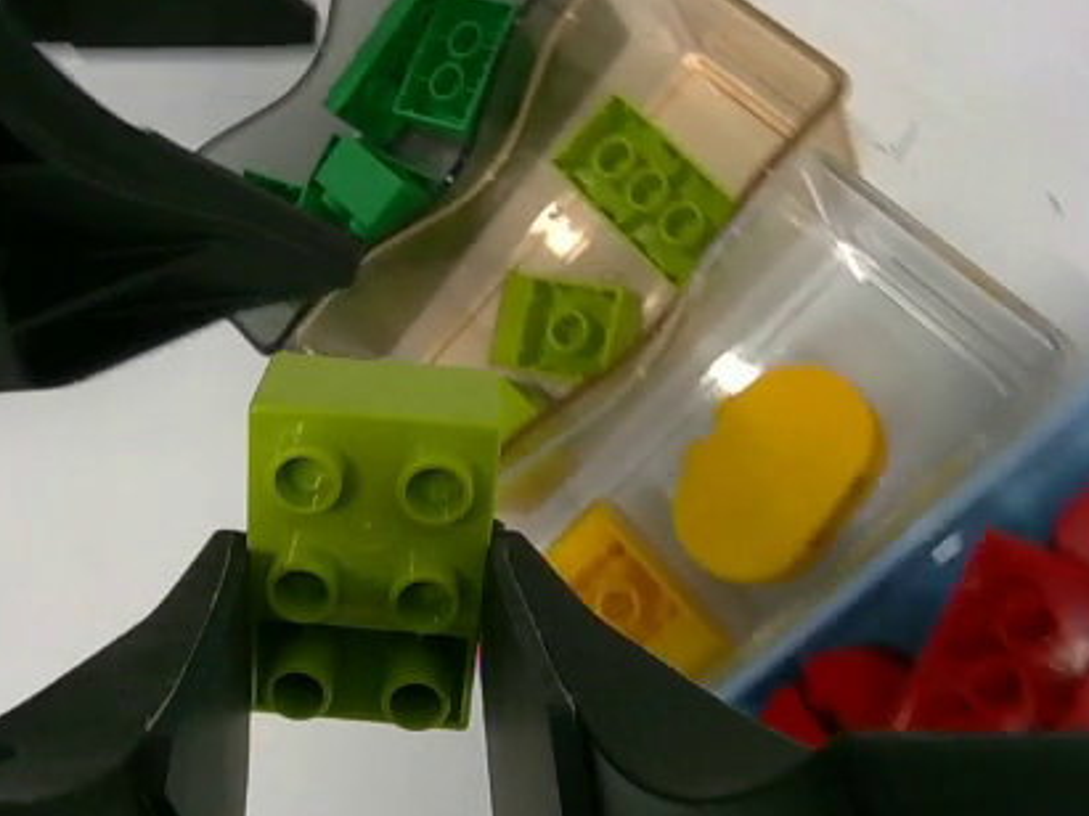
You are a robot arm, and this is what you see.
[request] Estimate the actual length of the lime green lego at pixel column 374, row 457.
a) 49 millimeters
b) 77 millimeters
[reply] a
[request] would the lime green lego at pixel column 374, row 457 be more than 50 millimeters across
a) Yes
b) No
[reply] b
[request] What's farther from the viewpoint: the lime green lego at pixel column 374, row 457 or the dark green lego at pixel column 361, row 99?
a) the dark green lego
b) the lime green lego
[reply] a
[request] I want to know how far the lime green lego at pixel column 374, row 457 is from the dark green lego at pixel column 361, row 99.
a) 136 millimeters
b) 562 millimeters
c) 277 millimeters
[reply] c
